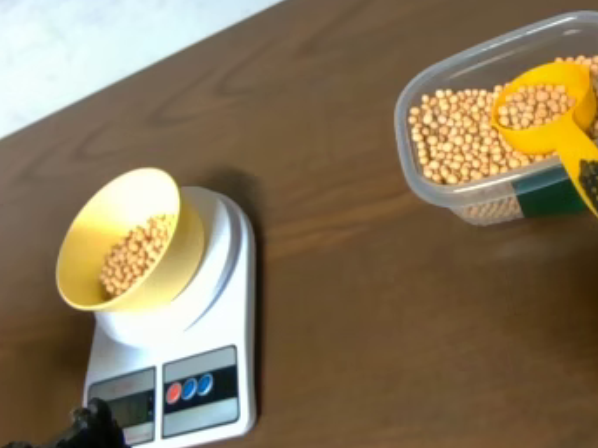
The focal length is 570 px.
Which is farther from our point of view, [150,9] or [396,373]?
[150,9]

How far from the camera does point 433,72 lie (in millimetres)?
384

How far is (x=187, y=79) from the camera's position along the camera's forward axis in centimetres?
68.5

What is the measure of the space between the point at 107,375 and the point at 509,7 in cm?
46.2

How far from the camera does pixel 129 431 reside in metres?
0.44

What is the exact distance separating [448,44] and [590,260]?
252 millimetres

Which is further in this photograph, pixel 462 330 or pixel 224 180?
pixel 224 180

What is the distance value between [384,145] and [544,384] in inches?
9.44

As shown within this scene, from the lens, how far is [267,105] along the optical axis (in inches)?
23.03

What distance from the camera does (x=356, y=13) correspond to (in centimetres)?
59.1

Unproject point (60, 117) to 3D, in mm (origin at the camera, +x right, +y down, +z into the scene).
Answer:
(-304, -138, 792)

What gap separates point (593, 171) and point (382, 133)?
229 mm

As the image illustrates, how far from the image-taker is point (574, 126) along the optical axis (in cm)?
30.2

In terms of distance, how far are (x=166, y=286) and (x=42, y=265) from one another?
267mm

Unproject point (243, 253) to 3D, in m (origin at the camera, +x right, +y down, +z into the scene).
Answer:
(-0.042, 0.024, 0.465)

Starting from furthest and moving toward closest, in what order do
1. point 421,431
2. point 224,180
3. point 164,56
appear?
point 164,56
point 224,180
point 421,431

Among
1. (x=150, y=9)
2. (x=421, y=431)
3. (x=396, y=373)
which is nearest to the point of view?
(x=421, y=431)

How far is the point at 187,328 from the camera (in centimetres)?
45.1

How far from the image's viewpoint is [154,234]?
48.7cm

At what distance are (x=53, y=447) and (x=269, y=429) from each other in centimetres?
33.4

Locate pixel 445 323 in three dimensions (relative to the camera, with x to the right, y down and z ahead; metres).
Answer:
(0.099, 0.067, 0.368)

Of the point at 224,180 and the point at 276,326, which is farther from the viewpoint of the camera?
the point at 224,180

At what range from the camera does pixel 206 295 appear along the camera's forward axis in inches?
17.52
